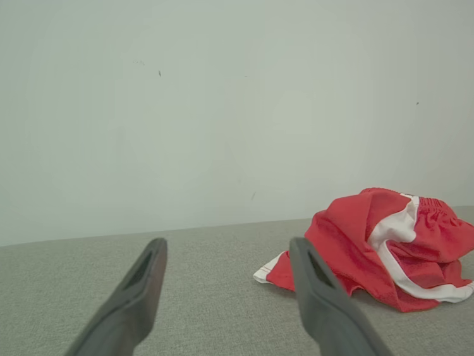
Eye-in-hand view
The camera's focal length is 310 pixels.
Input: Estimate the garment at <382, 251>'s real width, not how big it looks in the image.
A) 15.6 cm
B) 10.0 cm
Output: A)
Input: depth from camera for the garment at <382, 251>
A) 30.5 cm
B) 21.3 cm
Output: A)
